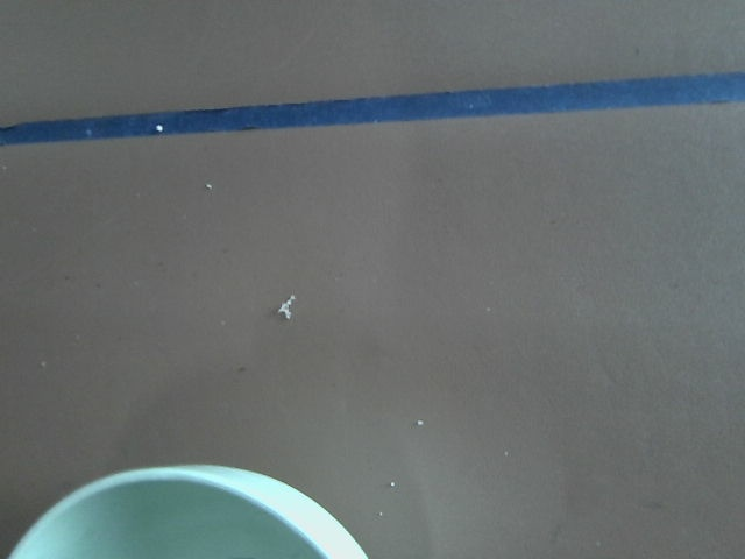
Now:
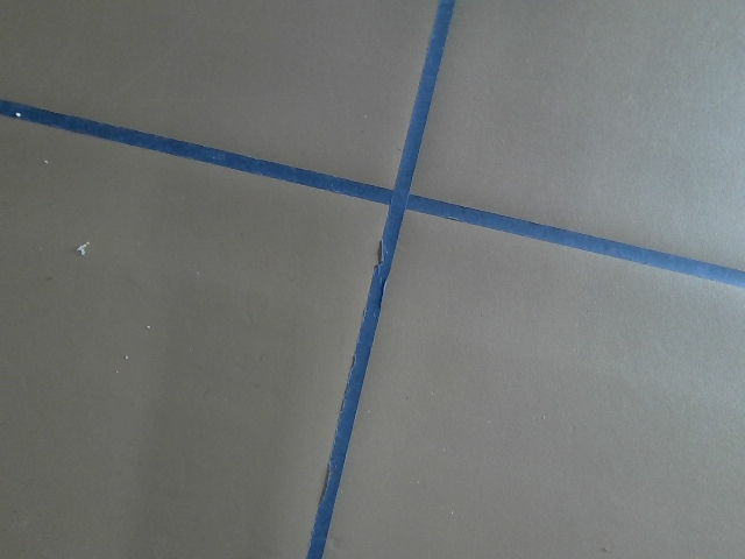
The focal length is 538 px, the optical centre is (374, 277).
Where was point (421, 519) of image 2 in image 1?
out of view
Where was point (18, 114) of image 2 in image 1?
[159, 128]
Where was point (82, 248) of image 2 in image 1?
[285, 308]
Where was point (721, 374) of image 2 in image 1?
out of view
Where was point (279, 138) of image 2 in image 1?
[582, 38]
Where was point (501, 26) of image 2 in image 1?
out of view
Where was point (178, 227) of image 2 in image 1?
[436, 238]
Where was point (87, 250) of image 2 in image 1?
[295, 310]
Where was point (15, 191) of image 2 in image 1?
[173, 243]
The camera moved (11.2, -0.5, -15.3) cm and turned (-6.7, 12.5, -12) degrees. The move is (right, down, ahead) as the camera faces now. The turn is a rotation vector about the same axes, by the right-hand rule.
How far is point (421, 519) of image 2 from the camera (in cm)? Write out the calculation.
In image 1: out of view, so can't triangulate
Estimated depth ≈ 35.4 cm
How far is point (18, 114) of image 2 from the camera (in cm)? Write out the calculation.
In image 1: (159, 128)
Lens distortion: small
Corrected for the turn = (159, 128) rotated by (6.7, -12.5, 12) degrees = (44, -28)
Parallax in y = -28 - 114 = -142 px
Pixels from centre = -28 - 277 = -305 px
Depth = (focal length × move down - pixels from centre × move ahead) / parallax = (538 × (-0.5) - (-305) × (-15.3)) / (-142) = (-269 - 4666.5) / (-142) = -4935.5 / (-142) = 34.8 cm
